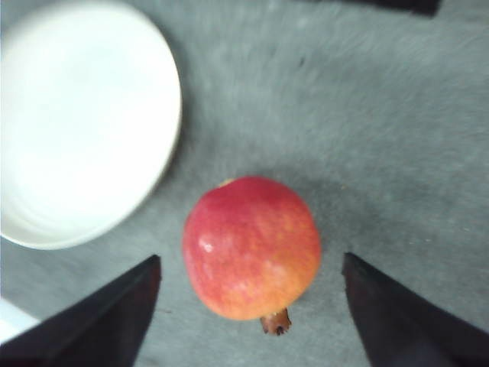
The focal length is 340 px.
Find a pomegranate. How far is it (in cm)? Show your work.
Pixel: (252, 245)
Edges: (217, 313), (282, 184)
Apparent size = √((282 − 217)² + (313 − 184)²) = 144 px
Actual size ≈ 7.5 cm
Depth = focal length × actual size ÷ apparent size = 340 × 7.5 ÷ 144 = 17.7 cm
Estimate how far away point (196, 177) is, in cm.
25.6
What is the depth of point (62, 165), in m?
0.284
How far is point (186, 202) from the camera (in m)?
0.254
